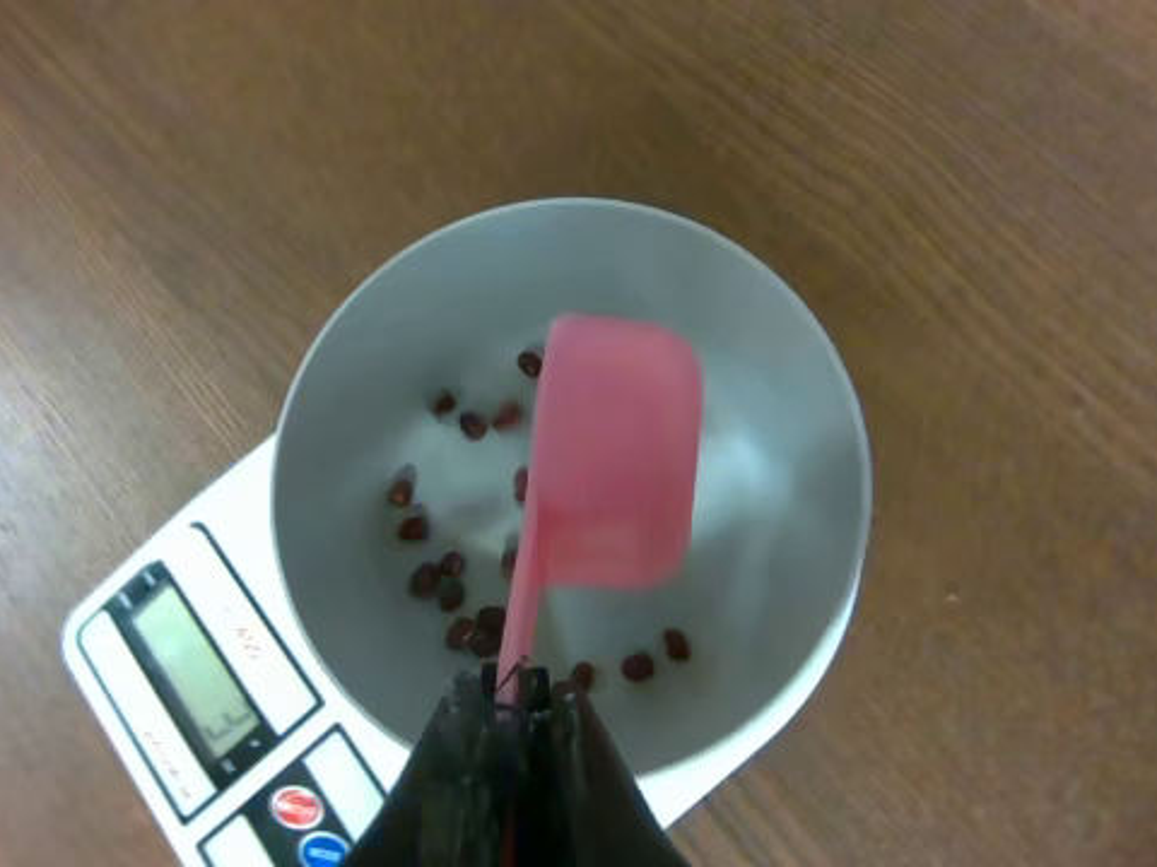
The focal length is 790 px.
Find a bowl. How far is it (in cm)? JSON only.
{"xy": [550, 256], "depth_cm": 18.2}
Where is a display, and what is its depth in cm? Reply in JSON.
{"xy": [213, 699], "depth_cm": 22.2}
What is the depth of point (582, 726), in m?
0.08
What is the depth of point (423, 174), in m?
0.28
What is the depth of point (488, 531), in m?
0.20
